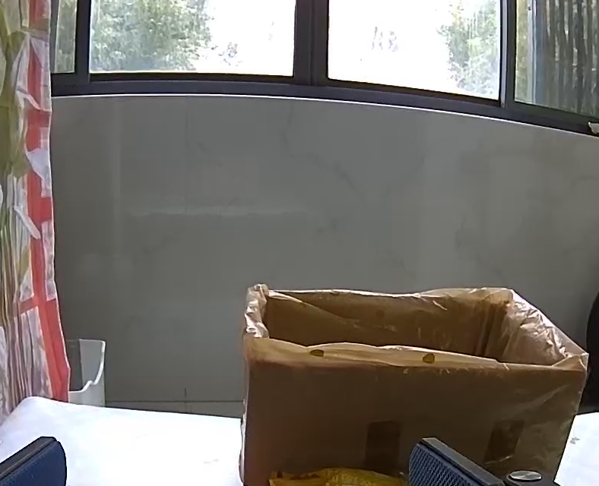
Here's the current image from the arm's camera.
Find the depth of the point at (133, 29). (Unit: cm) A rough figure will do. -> It's roughly 170 cm from the lens.
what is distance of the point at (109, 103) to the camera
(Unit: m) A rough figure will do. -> That's 1.60 m.
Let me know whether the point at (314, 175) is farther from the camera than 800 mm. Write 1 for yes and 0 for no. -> 1
